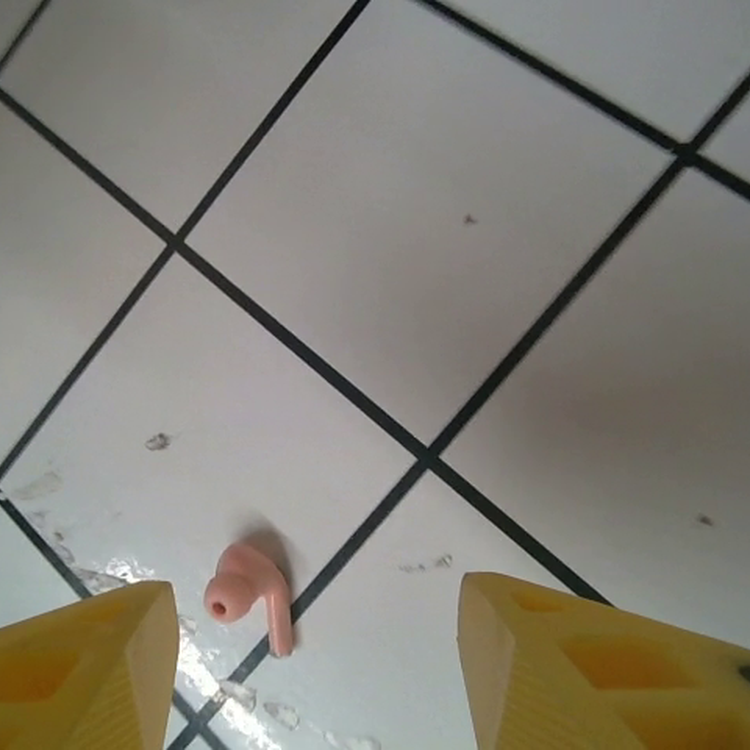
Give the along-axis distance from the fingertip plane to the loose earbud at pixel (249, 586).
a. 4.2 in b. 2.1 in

b

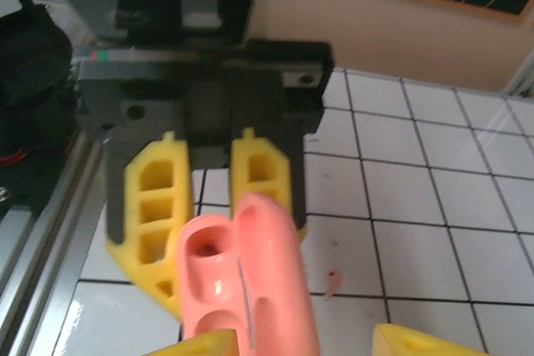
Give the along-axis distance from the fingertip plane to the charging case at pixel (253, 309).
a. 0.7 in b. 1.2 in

a

